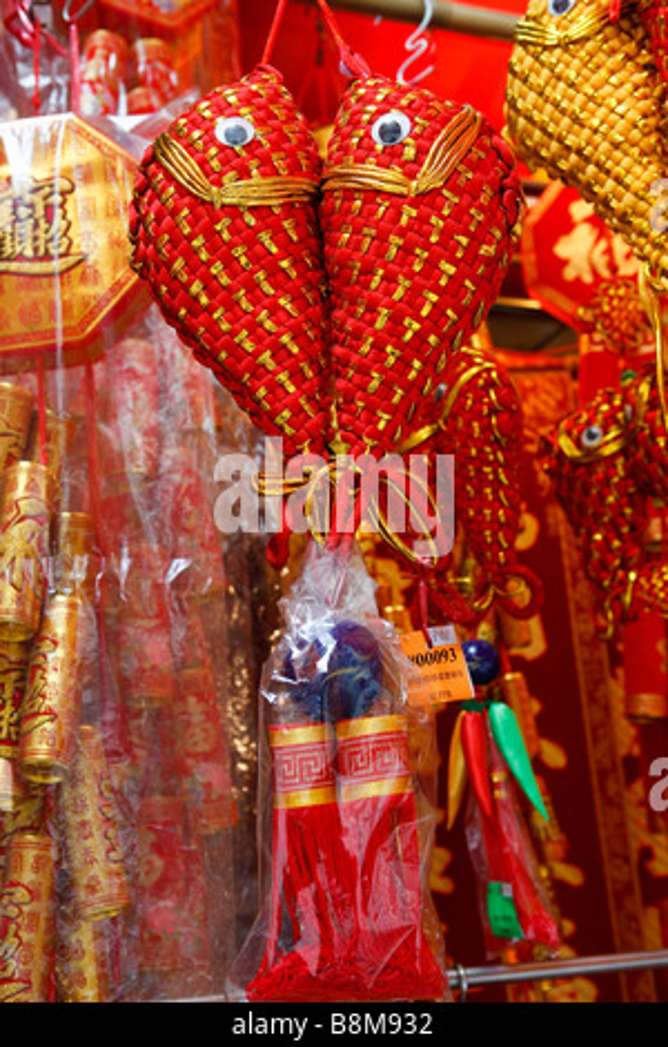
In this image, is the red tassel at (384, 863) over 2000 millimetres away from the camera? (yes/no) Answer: no
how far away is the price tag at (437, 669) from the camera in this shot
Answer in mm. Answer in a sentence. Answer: That's 916 millimetres.
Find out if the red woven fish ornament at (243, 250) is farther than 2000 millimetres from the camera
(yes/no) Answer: no
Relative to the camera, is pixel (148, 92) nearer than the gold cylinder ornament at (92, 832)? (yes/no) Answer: no
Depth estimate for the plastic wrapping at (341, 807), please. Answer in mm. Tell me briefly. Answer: Roughly 847 millimetres from the viewpoint.
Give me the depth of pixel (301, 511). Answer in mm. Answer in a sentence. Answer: I'd estimate 899 millimetres.
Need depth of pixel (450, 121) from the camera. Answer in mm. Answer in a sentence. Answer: That's 888 millimetres.
